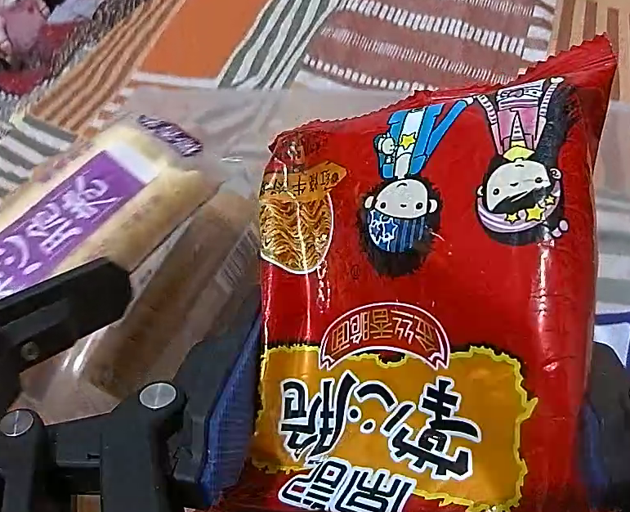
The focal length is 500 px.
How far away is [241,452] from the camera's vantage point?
86 millimetres

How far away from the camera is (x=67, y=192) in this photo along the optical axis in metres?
0.146

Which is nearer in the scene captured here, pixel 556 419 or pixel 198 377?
pixel 556 419

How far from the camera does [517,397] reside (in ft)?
0.241

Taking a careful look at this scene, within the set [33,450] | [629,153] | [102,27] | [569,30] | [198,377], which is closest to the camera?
[33,450]

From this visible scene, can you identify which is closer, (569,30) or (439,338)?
(439,338)

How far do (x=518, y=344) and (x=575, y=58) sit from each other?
6.1 cm

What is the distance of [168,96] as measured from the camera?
46.7 centimetres

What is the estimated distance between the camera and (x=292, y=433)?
8.9 cm

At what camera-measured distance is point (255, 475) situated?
8.9 centimetres

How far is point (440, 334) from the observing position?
8.2cm

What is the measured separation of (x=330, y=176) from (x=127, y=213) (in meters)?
0.075

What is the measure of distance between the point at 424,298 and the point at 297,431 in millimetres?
33

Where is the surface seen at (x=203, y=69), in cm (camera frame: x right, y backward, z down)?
(-11.6, -47.2, -18.0)

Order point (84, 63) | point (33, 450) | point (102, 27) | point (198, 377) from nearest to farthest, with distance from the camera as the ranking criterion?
1. point (33, 450)
2. point (198, 377)
3. point (84, 63)
4. point (102, 27)

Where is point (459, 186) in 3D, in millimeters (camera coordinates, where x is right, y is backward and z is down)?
(26, -86, -12)

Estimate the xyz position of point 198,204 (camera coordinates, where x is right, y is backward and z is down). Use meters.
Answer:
(-0.039, -0.165, -0.016)

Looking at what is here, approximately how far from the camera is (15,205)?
140mm

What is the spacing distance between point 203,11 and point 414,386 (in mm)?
535

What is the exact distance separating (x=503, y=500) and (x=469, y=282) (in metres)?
0.037

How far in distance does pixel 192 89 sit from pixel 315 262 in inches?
16.34

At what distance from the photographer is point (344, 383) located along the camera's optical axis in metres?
0.088

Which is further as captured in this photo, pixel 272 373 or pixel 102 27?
pixel 102 27
